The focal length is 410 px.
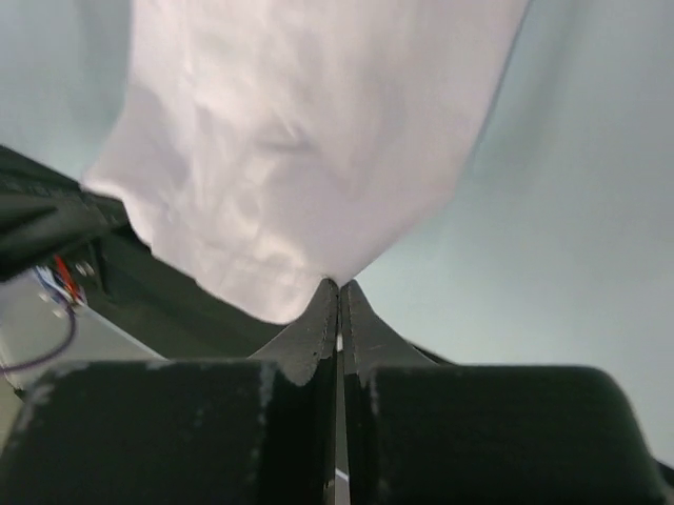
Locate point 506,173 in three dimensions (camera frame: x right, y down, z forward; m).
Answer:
(0.078, -0.032, 0.185)

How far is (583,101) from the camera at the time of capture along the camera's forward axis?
6.26 inches

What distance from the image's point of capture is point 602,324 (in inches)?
7.47

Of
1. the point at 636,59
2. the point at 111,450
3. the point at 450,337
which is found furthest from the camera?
the point at 450,337

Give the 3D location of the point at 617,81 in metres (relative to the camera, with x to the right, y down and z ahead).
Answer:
(0.107, -0.061, 0.151)

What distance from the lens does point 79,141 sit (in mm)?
338

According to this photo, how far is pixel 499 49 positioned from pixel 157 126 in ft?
0.646

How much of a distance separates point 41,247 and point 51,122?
0.161 meters

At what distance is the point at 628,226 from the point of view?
16.9cm

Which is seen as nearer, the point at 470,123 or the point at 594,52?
the point at 594,52

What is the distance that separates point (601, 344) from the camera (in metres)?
0.193

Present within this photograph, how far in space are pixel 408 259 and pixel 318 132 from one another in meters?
0.085

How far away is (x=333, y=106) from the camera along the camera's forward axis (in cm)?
21.2

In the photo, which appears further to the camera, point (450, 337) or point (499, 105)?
point (450, 337)

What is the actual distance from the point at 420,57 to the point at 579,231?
10.8 centimetres

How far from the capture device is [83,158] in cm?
34.5

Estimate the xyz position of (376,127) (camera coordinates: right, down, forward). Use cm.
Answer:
(2.0, -5.9, 20.7)

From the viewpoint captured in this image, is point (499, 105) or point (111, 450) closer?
point (111, 450)

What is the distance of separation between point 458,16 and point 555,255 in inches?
4.53

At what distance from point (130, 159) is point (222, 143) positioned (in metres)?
0.059

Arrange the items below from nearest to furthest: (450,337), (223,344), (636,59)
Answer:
(636,59) → (450,337) → (223,344)

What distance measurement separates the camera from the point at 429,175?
209 mm

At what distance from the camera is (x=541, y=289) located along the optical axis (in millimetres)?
198
